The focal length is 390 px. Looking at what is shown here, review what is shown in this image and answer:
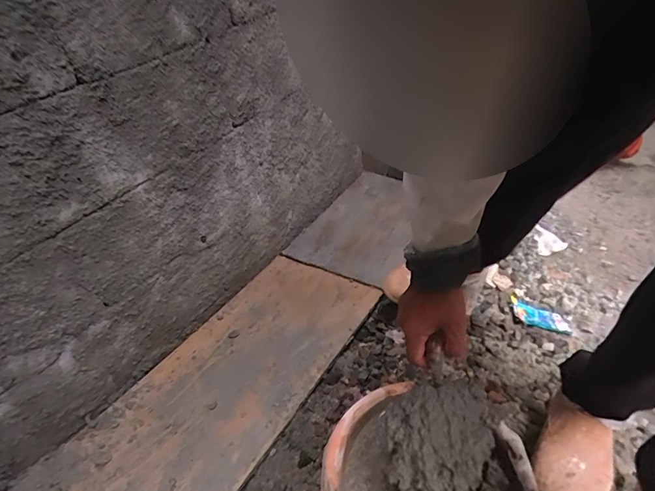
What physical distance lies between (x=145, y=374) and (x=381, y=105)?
1.06 m

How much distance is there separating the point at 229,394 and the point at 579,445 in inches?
25.53

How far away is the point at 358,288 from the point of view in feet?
3.56

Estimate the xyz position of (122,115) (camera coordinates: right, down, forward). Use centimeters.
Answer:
(-37.1, -23.5, 70.3)

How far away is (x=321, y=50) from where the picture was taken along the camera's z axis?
111.0cm

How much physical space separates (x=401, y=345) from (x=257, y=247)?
49.7cm

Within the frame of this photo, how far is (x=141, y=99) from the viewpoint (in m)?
0.73

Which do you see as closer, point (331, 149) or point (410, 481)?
point (410, 481)

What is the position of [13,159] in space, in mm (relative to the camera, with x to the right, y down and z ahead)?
(-475, -130, 586)

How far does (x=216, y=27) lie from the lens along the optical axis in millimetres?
815

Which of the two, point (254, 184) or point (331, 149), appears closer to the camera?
point (254, 184)

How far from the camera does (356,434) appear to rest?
0.55 m

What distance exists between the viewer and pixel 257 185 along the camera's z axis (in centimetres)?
106.3

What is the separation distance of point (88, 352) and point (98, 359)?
0.03 metres

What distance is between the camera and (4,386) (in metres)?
0.66

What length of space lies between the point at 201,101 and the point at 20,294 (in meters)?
0.49

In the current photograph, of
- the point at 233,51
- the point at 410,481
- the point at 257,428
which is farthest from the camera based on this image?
the point at 233,51

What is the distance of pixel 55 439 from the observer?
2.516 ft

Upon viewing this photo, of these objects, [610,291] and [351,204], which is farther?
[351,204]

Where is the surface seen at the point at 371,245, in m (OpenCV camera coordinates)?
(0.136, 0.001, 1.219)

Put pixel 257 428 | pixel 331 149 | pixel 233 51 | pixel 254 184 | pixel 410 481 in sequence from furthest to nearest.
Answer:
pixel 331 149 → pixel 254 184 → pixel 233 51 → pixel 257 428 → pixel 410 481

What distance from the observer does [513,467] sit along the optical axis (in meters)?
0.45

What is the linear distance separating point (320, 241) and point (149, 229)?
1.823 feet
